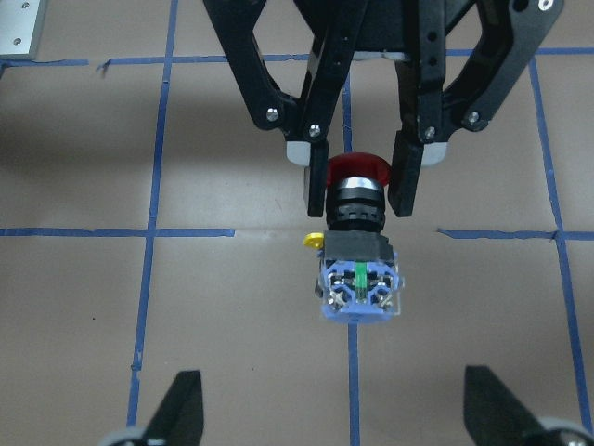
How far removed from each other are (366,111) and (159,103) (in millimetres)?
270

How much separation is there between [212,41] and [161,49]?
0.07m

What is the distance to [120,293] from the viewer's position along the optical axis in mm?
498

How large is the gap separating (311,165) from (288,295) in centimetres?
31.4

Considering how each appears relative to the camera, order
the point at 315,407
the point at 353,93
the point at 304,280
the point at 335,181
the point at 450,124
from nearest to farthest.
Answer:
the point at 450,124
the point at 335,181
the point at 315,407
the point at 304,280
the point at 353,93

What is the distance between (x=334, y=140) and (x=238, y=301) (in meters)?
0.23

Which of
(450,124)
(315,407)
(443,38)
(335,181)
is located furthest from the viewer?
(315,407)

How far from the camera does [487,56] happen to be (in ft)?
0.59

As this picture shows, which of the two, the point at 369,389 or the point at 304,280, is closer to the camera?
the point at 369,389

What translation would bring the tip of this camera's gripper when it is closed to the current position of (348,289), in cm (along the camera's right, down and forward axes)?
(1.0, -2.9, 3.4)

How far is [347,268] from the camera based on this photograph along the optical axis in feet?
0.64

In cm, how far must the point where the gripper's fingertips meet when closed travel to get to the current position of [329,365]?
32.1

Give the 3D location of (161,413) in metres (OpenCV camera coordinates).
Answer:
(-0.038, 0.053, 0.117)

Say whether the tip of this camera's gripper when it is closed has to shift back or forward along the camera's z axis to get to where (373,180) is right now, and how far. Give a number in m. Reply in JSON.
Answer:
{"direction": "forward", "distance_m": 0.055}

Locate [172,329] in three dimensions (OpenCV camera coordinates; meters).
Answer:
(-0.147, 0.123, 0.484)

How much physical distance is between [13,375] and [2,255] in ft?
0.47

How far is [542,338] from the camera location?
1.508 ft

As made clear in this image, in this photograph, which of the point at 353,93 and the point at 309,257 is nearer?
the point at 309,257

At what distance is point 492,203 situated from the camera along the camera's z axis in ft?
1.65

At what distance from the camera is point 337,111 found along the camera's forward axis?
1.794 ft

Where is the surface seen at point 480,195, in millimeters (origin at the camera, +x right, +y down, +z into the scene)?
(210, -29, 506)

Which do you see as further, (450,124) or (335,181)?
(335,181)

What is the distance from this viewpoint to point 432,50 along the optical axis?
0.543ft

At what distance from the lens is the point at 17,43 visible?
58.9cm

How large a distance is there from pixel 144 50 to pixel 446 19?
20.70 inches

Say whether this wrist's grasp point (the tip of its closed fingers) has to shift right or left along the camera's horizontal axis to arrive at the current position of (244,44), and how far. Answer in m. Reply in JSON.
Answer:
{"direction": "left", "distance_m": 0.033}

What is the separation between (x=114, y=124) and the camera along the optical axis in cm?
55.9
